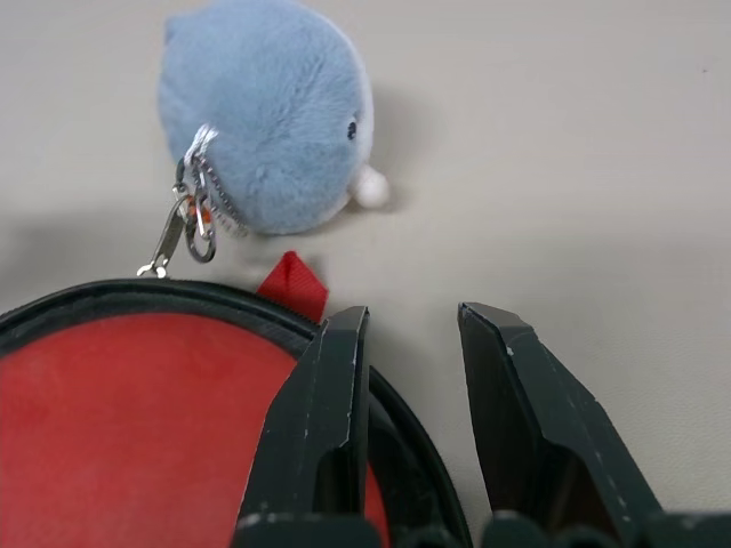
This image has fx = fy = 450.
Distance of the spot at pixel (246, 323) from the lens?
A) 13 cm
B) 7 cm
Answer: A) 13 cm
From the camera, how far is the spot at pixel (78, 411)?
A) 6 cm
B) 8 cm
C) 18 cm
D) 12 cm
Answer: D) 12 cm
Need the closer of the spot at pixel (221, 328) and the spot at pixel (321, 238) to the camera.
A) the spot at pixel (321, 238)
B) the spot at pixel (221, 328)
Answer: B) the spot at pixel (221, 328)
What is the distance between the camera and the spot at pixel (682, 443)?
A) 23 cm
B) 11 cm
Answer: B) 11 cm
